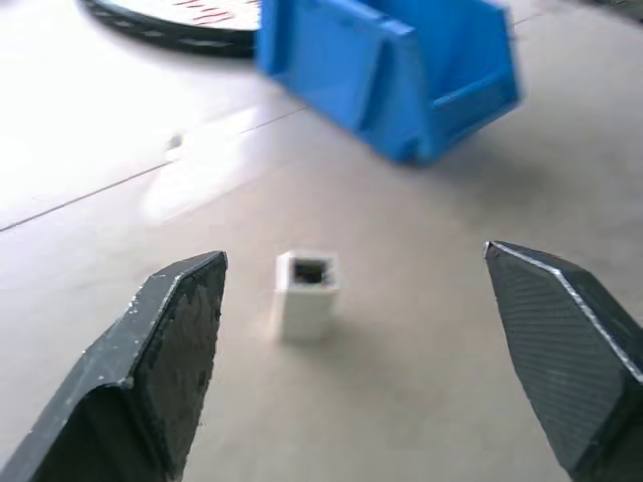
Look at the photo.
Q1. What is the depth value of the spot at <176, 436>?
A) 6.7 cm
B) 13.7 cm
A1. A) 6.7 cm

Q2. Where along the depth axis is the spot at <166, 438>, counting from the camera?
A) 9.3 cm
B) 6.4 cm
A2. B) 6.4 cm

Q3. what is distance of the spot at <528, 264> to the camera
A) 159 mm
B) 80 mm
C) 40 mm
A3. B) 80 mm

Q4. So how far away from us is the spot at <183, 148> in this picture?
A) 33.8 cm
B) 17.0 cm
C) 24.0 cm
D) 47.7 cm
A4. C) 24.0 cm

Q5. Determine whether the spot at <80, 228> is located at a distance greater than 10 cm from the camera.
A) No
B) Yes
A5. B) Yes

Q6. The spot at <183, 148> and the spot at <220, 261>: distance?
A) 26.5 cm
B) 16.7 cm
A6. B) 16.7 cm

